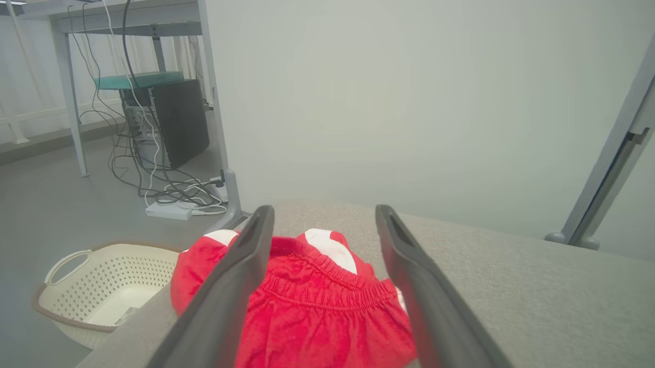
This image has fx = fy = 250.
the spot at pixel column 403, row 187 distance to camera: 0.677 m.
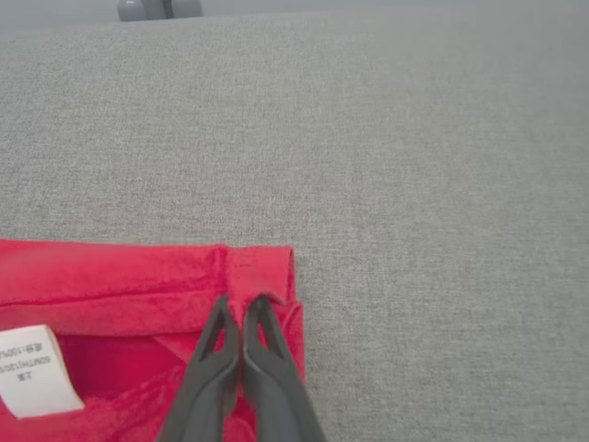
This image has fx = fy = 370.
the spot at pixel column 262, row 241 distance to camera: 0.159 m.
